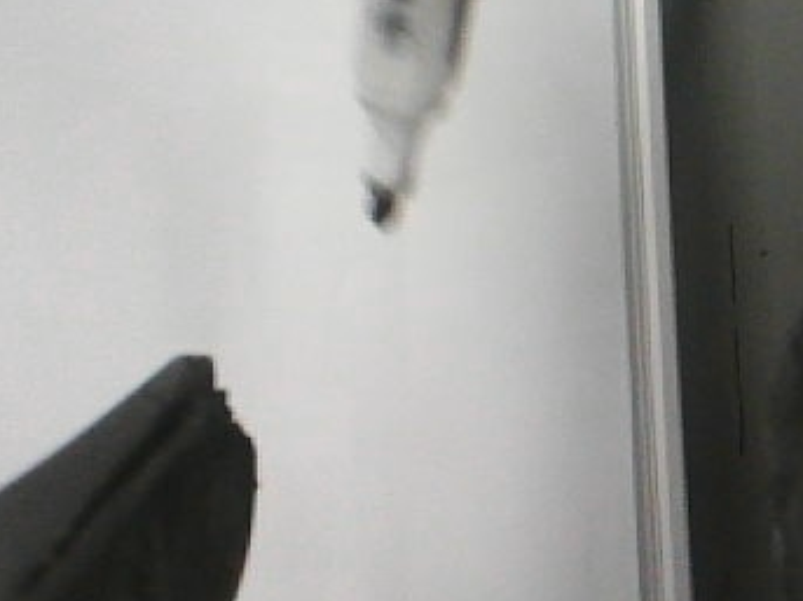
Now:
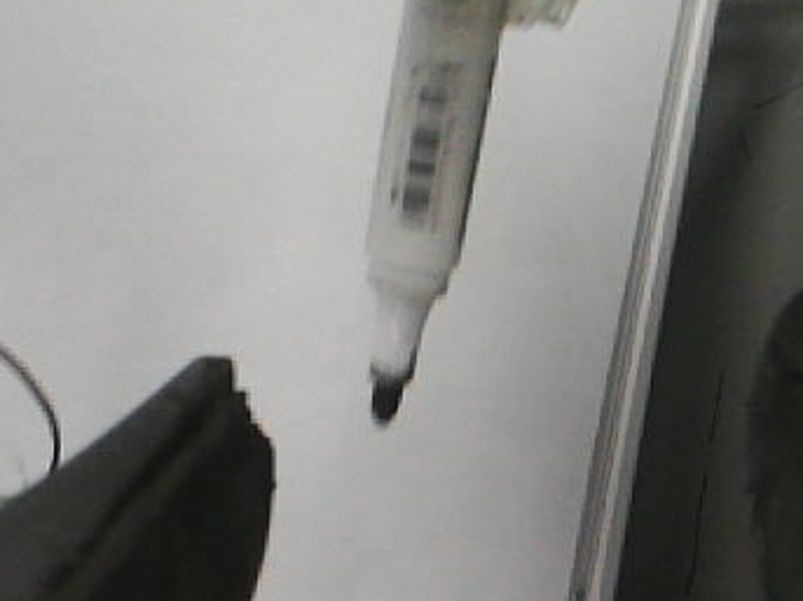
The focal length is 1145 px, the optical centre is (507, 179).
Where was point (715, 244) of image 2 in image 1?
[693, 94]
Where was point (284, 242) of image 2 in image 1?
hidden
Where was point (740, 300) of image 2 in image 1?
[732, 148]
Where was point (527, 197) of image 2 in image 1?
[492, 266]
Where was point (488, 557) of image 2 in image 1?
out of view
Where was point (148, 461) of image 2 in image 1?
on the gripper
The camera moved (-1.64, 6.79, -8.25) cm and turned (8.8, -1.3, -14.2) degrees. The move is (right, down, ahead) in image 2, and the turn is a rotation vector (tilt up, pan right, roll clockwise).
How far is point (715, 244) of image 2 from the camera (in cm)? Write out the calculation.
Same point in image 1: (693, 94)
Lens distortion: small
Without the rotation = (693, 94) rotated by (-8.8, 1.3, 14.2) degrees = (714, 320)
Shift in y = 320 - 244 = 76 px
Pixels from centre = 320 - 179 = 141 px
Depth = (focal length * move down - pixels from centre * move ahead) / shift = (1145 * 6.79 - 141 * (-8.25)) / 76 = (7774.55 - (-1163.25)) / 76 = 8937.8 / 76 = 117.6 cm
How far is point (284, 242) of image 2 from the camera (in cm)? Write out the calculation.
Same point in image 1: hidden, so can't triangulate
Estimated depth: about 35.7 cm
